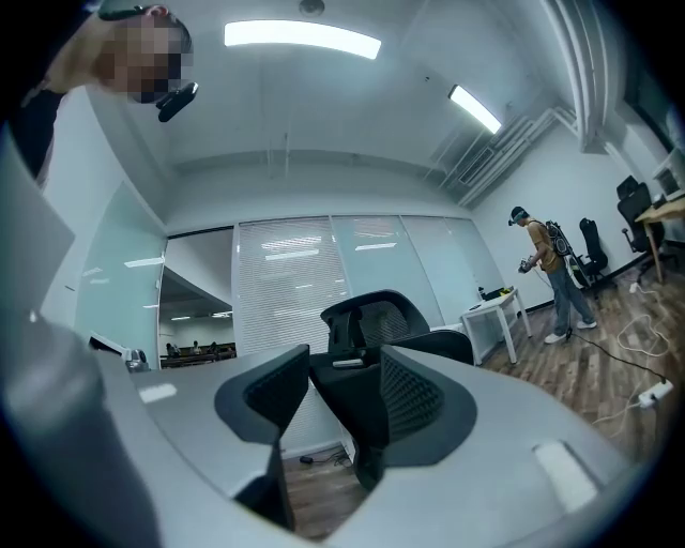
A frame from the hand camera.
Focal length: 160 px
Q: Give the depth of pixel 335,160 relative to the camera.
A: 230.9 centimeters.
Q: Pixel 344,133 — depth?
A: 178.7 centimeters.
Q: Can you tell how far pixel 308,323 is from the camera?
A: 140.0 centimeters.
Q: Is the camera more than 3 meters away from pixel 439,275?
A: No.
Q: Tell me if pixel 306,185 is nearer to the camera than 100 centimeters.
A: No.
